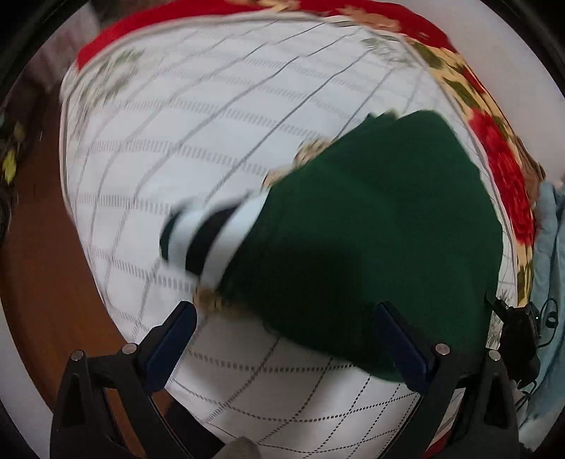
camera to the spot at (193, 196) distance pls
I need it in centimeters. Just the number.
15.4
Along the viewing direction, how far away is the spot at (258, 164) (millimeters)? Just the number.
170
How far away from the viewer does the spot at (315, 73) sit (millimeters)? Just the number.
206
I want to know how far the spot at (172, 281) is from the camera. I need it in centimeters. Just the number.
14.2
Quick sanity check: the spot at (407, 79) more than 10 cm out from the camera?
Yep.
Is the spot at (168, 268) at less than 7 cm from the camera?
Nope.
